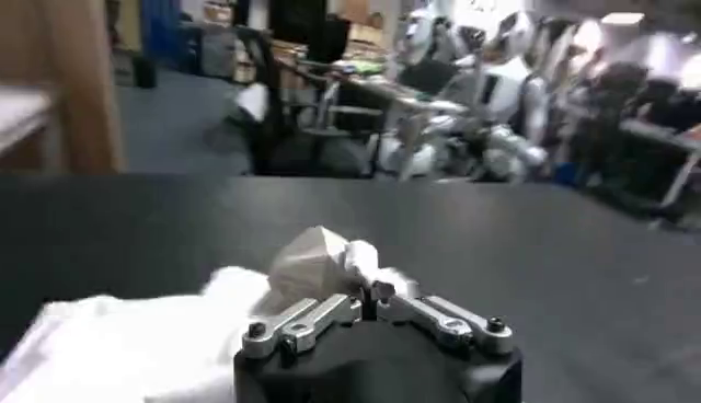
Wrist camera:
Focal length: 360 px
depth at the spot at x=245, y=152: 3.05 metres
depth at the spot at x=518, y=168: 2.03 metres
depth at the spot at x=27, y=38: 1.04 metres
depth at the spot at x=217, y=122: 3.71 metres
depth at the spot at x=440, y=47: 2.89 metres
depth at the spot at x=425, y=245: 0.48 metres
